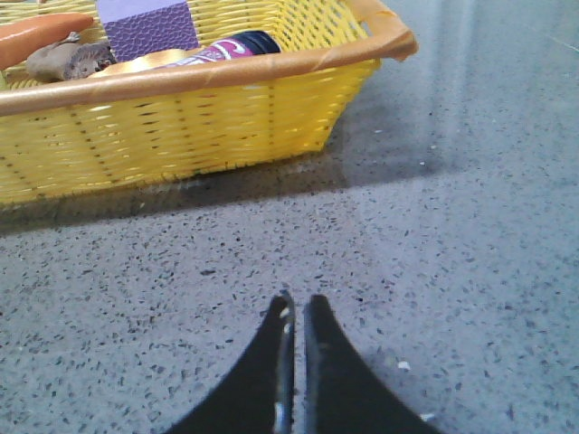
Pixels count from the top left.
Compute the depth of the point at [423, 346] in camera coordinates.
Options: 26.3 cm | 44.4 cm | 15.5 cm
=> 15.5 cm
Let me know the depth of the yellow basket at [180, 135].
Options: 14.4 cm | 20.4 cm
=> 20.4 cm
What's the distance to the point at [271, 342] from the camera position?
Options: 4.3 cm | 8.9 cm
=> 8.9 cm
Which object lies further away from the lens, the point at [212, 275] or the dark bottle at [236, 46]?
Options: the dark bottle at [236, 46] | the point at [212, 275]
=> the dark bottle at [236, 46]
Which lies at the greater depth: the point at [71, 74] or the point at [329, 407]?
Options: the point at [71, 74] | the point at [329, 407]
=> the point at [71, 74]
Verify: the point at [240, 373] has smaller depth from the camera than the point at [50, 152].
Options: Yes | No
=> Yes
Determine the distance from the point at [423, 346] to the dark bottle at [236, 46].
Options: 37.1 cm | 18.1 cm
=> 18.1 cm
